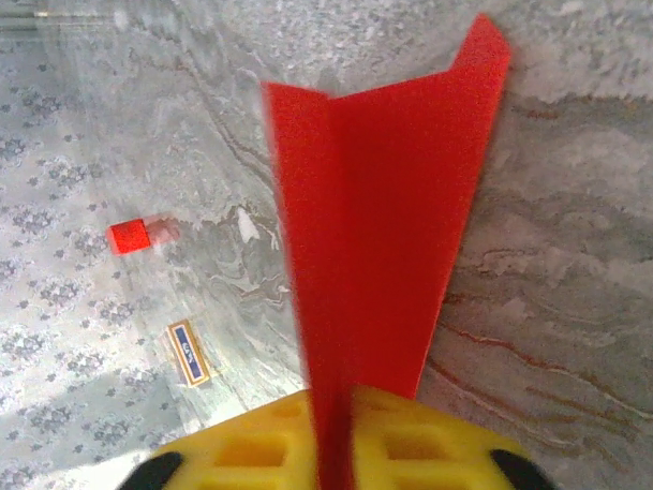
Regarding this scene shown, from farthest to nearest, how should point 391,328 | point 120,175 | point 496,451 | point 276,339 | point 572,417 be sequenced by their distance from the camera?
point 120,175, point 276,339, point 391,328, point 572,417, point 496,451

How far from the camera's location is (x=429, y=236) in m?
0.10

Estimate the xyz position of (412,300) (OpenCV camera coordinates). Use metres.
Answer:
(0.023, 0.015, 0.113)

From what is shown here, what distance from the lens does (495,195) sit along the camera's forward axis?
0.09 m

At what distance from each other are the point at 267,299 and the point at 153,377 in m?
0.58

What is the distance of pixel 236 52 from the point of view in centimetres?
16.1

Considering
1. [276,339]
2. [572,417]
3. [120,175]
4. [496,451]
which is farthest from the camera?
[120,175]

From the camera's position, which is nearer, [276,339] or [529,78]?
[529,78]

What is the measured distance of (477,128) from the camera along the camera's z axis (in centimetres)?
8.5

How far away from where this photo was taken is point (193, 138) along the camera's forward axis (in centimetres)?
22.8

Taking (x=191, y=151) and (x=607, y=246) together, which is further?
(x=191, y=151)

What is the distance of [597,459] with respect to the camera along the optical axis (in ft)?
0.29

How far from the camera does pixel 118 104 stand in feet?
1.15

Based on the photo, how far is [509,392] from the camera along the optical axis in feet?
0.33

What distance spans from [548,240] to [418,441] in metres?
0.05

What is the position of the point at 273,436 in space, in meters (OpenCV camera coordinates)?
(-0.009, 0.033, 0.071)

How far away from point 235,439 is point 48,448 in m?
0.72

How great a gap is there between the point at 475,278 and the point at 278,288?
113mm

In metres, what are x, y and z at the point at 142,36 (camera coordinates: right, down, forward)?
(-0.109, -0.123, 0.248)

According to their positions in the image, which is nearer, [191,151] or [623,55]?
[623,55]

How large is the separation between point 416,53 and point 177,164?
20.7cm

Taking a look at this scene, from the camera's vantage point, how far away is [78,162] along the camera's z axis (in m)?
0.67

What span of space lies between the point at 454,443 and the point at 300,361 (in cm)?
14.2
